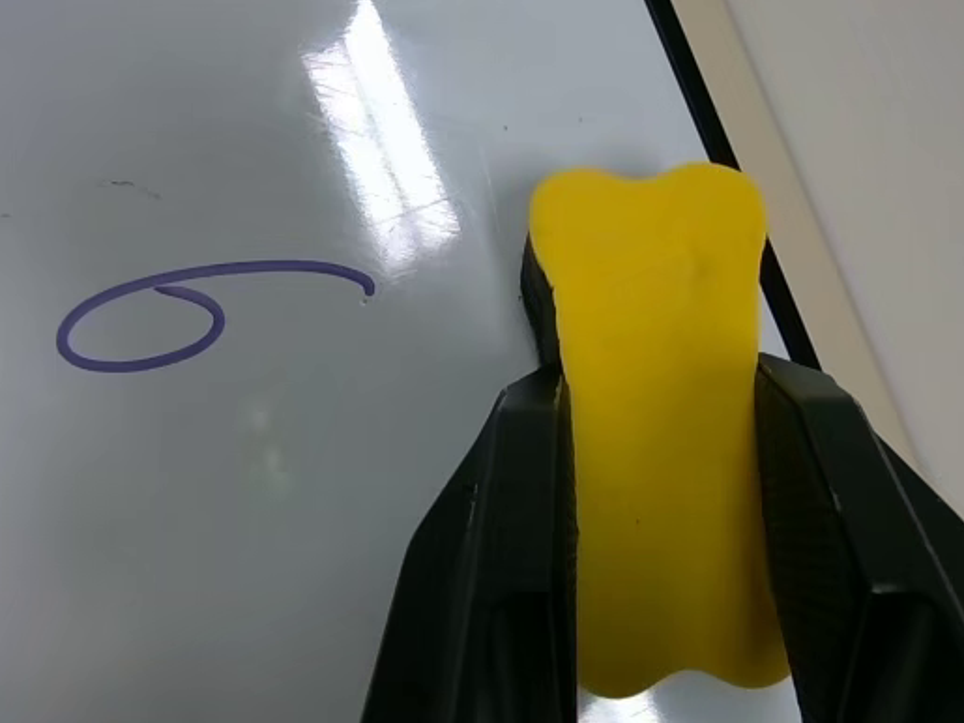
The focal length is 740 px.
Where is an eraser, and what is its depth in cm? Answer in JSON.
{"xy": [669, 437], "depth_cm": 9.1}
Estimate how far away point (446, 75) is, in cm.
11.8
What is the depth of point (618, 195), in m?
0.100
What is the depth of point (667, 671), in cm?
8.6
